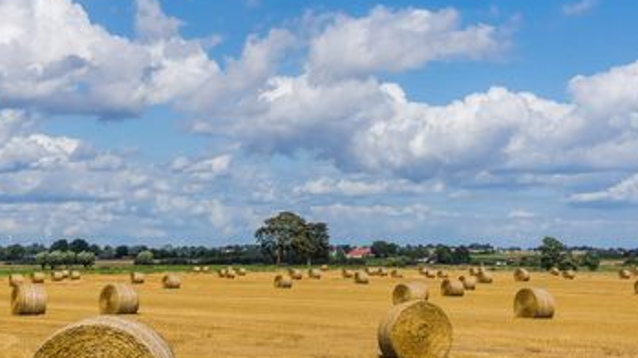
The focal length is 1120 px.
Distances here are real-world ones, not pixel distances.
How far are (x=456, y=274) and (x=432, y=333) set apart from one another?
54.4 metres

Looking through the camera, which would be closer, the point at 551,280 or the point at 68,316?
the point at 68,316

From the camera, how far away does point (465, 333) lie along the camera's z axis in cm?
2741

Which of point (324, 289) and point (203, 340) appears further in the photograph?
point (324, 289)

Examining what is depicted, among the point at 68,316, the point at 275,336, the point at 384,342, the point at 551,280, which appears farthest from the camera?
the point at 551,280

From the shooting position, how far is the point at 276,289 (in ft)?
183

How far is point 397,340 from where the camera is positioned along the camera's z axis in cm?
2163

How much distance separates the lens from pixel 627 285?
6215 centimetres

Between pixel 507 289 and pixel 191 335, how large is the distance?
104ft

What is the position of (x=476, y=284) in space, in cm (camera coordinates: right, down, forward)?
(851, 569, 6085)

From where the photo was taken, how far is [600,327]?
2963 centimetres

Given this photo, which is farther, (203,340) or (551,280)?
(551,280)

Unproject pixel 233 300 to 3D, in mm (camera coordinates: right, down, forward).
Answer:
(-3358, 4754, 43872)

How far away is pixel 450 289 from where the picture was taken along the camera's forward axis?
48111mm

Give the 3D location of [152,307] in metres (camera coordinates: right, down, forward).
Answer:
(-5.59, 4.33, 37.70)

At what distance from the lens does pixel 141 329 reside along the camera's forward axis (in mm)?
12854

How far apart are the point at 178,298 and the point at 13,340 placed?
19580 millimetres

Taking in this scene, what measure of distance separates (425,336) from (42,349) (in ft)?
34.9

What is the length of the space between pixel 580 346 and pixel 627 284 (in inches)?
1684

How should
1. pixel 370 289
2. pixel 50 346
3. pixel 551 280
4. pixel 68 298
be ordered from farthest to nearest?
pixel 551 280 > pixel 370 289 > pixel 68 298 > pixel 50 346

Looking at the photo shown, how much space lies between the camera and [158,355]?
489 inches

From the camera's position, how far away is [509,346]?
24.0m

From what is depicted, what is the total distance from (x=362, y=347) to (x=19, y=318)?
12.9 metres
